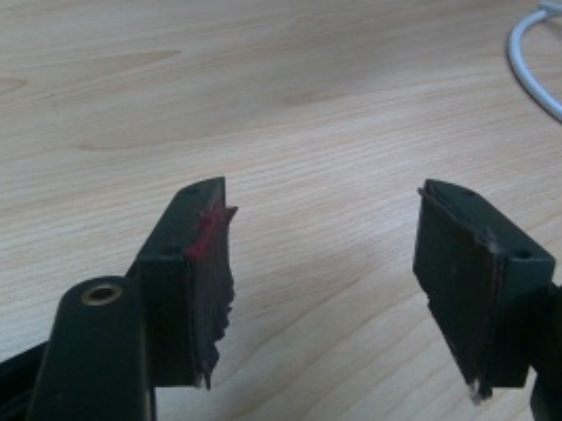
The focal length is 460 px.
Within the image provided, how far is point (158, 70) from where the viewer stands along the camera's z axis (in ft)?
0.716

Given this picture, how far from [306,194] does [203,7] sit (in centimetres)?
14.2

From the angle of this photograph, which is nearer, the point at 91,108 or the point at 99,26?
the point at 91,108

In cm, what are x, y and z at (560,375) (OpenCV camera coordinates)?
(4.2, 2.5, 6.8)

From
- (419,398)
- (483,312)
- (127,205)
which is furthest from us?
(127,205)

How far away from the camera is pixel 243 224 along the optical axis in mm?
170

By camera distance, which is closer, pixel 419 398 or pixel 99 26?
pixel 419 398

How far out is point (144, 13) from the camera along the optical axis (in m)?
0.246

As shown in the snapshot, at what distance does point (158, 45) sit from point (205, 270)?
0.601 feet

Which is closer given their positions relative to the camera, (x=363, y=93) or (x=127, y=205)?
(x=127, y=205)

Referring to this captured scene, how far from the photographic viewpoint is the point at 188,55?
0.227 metres

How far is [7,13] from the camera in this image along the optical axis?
23.7 cm

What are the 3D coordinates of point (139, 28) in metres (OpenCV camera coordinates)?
(-0.074, -0.096, 0.238)

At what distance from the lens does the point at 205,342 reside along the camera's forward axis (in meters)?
0.082

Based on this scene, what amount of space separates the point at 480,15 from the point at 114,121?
0.221 metres

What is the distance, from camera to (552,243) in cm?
17.4

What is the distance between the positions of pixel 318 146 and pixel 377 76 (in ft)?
0.197

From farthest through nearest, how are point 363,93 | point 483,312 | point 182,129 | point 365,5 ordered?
point 365,5 > point 363,93 > point 182,129 > point 483,312

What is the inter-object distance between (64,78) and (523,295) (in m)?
0.208

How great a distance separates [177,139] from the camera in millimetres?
193

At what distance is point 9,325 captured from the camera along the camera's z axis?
141 mm

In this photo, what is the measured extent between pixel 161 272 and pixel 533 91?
22.1cm

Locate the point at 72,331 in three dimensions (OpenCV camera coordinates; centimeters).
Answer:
(-2.9, 1.7, 6.3)
